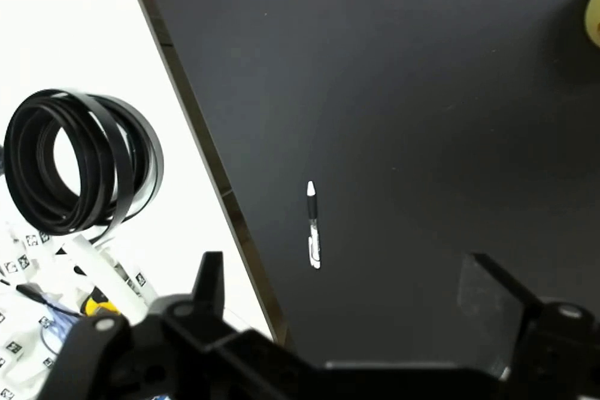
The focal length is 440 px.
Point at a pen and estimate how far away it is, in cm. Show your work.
Pixel: (314, 243)
Edges: (312, 181), (315, 268)
Span in pixels = sqrt((315 - 312)^2 + (268 - 181)^2) = 87 px
Physical span ≈ 13.1 cm
Distance = focal length * physical span / span in pixels = 440 * 13.1 / 87 = 66.3 cm
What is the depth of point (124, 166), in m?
0.601
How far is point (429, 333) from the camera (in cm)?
65.9
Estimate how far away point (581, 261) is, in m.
0.590
